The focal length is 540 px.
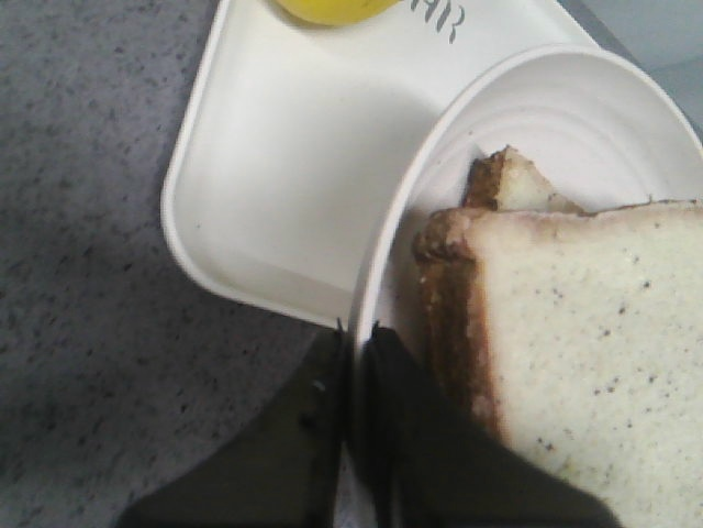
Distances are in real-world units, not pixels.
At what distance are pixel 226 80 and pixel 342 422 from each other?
0.166 m

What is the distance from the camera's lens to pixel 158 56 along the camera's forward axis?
0.688 feet

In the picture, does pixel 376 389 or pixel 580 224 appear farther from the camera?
pixel 580 224

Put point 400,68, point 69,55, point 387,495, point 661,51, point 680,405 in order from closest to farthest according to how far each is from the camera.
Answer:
point 387,495, point 680,405, point 69,55, point 400,68, point 661,51

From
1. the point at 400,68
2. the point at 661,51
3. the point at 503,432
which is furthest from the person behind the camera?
the point at 661,51

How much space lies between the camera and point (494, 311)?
0.131 metres

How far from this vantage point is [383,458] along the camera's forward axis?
9.0cm

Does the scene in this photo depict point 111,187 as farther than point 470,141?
Yes

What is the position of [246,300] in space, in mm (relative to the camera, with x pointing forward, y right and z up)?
(207, -41, -24)

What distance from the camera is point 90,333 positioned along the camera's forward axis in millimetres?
178

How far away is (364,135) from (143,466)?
0.573ft

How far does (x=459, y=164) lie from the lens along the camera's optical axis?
167mm

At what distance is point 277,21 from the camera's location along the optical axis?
0.248 metres

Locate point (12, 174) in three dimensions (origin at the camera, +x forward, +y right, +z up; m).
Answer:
(0.173, -0.108, 0.021)

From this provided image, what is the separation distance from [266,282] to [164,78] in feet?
0.291

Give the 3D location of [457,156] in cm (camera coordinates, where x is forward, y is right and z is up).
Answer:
(16.5, 3.2, 2.5)

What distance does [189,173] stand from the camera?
209 mm

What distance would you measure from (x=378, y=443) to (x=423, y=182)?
8.3 centimetres

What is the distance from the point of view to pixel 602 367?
0.142 meters

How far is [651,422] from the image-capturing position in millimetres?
149

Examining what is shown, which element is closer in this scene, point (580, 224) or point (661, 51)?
point (580, 224)

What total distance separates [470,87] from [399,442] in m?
0.094

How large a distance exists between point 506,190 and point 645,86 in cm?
5.4
